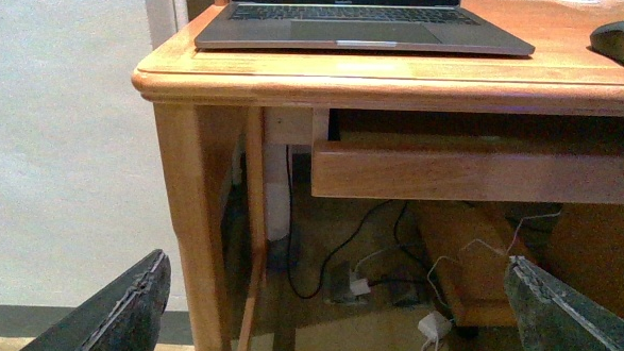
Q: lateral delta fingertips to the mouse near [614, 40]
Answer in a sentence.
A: Laterally, the mouse near [614, 40] lies away from the gripper tips by 26.9 centimetres right.
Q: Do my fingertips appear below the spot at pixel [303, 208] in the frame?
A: Yes.
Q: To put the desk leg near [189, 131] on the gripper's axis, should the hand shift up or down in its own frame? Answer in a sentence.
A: For pointing at the desk leg near [189, 131], the required vertical shift in the tool frame is down.
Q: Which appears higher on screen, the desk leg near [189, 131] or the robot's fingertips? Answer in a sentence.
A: The desk leg near [189, 131] is higher in the photo.
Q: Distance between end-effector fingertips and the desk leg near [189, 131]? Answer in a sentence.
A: Distance from the claw tips to the desk leg near [189, 131] is estimated at 28.9 centimetres.
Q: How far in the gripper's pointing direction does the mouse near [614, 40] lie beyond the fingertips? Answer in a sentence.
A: For the fingertips to be even with the mouse near [614, 40], the arm must advance 30.4 centimetres.
